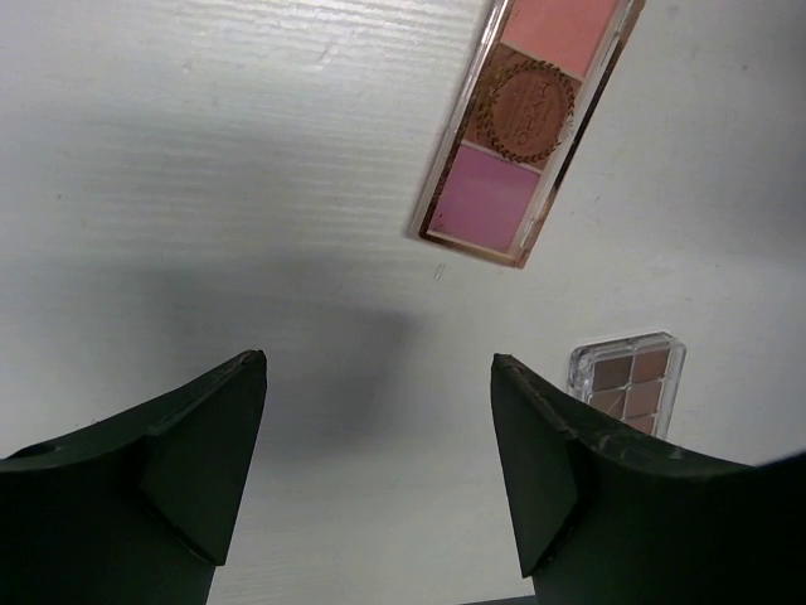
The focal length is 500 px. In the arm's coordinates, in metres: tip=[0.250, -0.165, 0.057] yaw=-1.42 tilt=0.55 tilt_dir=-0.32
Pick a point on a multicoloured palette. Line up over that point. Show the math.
Multicoloured palette: pixel (544, 62)
Where the gripper would land: (349, 307)
Gap right in the image ≈ 0.066 m
Gap up in the image ≈ 0.084 m
Image right, in the arm's axes = (cos(yaw), sin(yaw)) = (cos(-1.42), sin(-1.42)) = (0.150, -0.989)
Image up, in the arm's axes = (-sin(yaw), cos(yaw)) = (0.989, 0.150)
Move = gap right · image right + gap up · image up = 0.066 · (0.150, -0.989) + 0.084 · (0.989, 0.150) = (0.093, -0.053) m
Target = tip + move = (0.250, -0.165) + (0.093, -0.053) = (0.343, -0.218) m
Distance to move = √(0.093² + (-0.053)²) = 0.107 m
Already lined up (within 0.02 m)? 0.107 ≥ 0.02, so no
